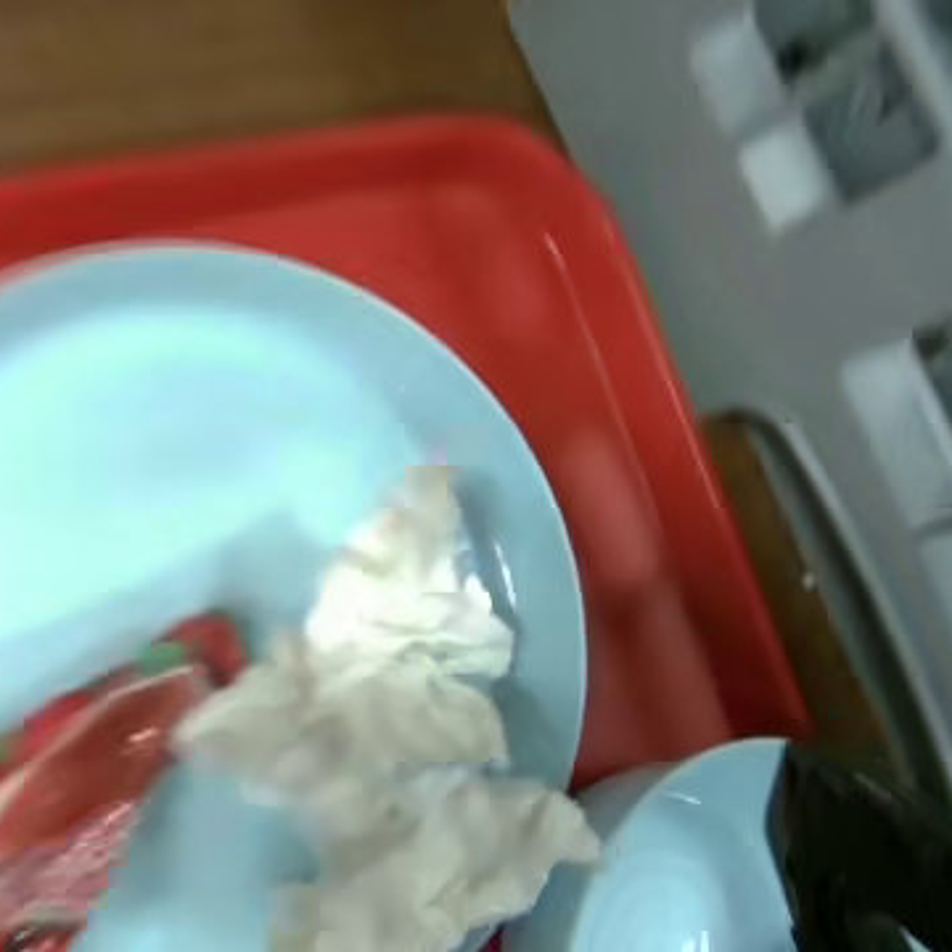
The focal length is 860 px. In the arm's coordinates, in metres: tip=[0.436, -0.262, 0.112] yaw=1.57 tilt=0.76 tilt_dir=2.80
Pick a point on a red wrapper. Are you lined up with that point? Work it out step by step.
Red wrapper: pixel (88, 768)
Going straight down, the gripper lands at: (222, 739)
Error right in the picture ≈ -0.027 m
Error up in the picture ≈ -0.006 m
Picture right, in the arm's axes = (cos(yaw), sin(yaw)) = (cos(1.57), sin(1.57)) = (0.001, 1.000)
Picture up, in the arm's axes = (-sin(yaw), cos(yaw)) = (-1.000, 0.001)
Move = error right × picture right + error up × picture up = -0.027 × (0.001, 1.000) + (-0.006) × (-1.000, 0.001) = (0.006, -0.027) m
New position = tip + move = (0.436, -0.262) + (0.006, -0.027) = (0.442, -0.289) m
Distance to move = √(0.006² + (-0.027)²) = 0.028 m
Lined up (within 0.02 m)? 0.028 ≥ 0.02, so no
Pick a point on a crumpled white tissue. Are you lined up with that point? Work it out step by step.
Crumpled white tissue: pixel (403, 715)
Going straight down, the gripper lands at: (222, 739)
Error right in the picture ≈ 0.040 m
Error up in the picture ≈ 0.005 m
Picture right, in the arm's axes = (cos(yaw), sin(yaw)) = (cos(1.57), sin(1.57)) = (0.001, 1.000)
Picture up, in the arm's axes = (-sin(yaw), cos(yaw)) = (-1.000, 0.001)
Move = error right × picture right + error up × picture up = 0.040 × (0.001, 1.000) + 0.005 × (-1.000, 0.001) = (-0.005, 0.040) m
New position = tip + move = (0.436, -0.262) + (-0.005, 0.040) = (0.431, -0.222) m
Distance to move = √((-0.005)² + 0.040²) = 0.040 m
Lined up (within 0.02 m)? 0.040 ≥ 0.02, so no
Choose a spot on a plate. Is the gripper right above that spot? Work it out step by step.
Plate: pixel (101, 477)
Going straight down, the gripper lands at: (222, 739)
Error right in the picture ≈ -0.029 m
Error up in the picture ≈ 0.060 m
Picture right, in the arm's axes = (cos(yaw), sin(yaw)) = (cos(1.57), sin(1.57)) = (0.001, 1.000)
Picture up, in the arm's axes = (-sin(yaw), cos(yaw)) = (-1.000, 0.001)
Move = error right × picture right + error up × picture up = -0.029 × (0.001, 1.000) + 0.060 × (-1.000, 0.001) = (-0.060, -0.029) m
New position = tip + move = (0.436, -0.262) + (-0.060, -0.029) = (0.376, -0.291) m
Distance to move = √((-0.060)² + (-0.029)²) = 0.067 m
Lined up (within 0.02 m)? 0.067 ≥ 0.02, so no
